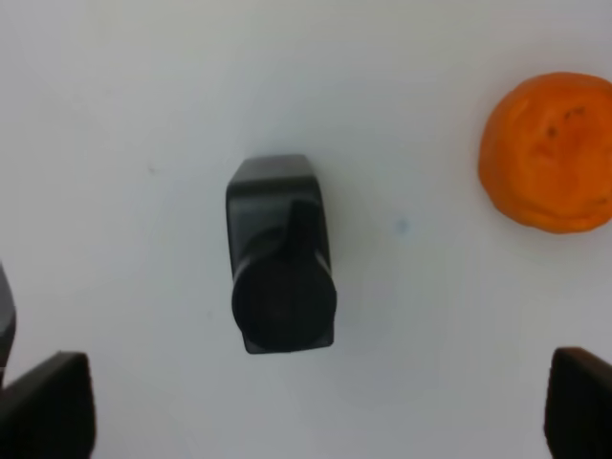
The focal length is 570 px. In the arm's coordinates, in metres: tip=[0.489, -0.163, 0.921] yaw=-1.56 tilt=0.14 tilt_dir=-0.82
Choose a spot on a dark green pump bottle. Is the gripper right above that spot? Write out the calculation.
Dark green pump bottle: at (282, 259)
Where the gripper would land: (301, 280)
Error right in the picture ~ -0.005 m
Error up in the picture ~ 0.006 m
Picture right, in the arm's axes = (cos(yaw), sin(yaw)) = (cos(-1.56), sin(-1.56)) = (0.011, -1.000)
Picture up, in the arm's axes = (-sin(yaw), cos(yaw)) = (1.000, 0.011)
Move = error right * picture right + error up * picture up = -0.005 * (0.011, -1.000) + 0.006 * (1.000, 0.011) = (0.006, 0.005) m
Target = tip + move = (0.489, -0.163) + (0.006, 0.005) = (0.495, -0.158) m
Distance to move = sqrt(0.006**2 + 0.005**2) = 0.008 m
Lined up (within 0.02 m)? 0.008 < 0.02, so yes
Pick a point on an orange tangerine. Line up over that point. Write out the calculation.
Orange tangerine: at (547, 152)
Where the gripper would land: (301, 280)
Error right in the picture ~ 0.113 m
Error up in the picture ~ 0.025 m
Picture right, in the arm's axes = (cos(yaw), sin(yaw)) = (cos(-1.56), sin(-1.56)) = (0.011, -1.000)
Picture up, in the arm's axes = (-sin(yaw), cos(yaw)) = (1.000, 0.011)
Move = error right * picture right + error up * picture up = 0.113 * (0.011, -1.000) + 0.025 * (1.000, 0.011) = (0.026, -0.113) m
Target = tip + move = (0.489, -0.163) + (0.026, -0.113) = (0.515, -0.276) m
Distance to move = sqrt(0.026**2 + (-0.113)**2) = 0.116 m
Lined up to begin with (within 0.02 m)? 0.116 >= 0.02, so no
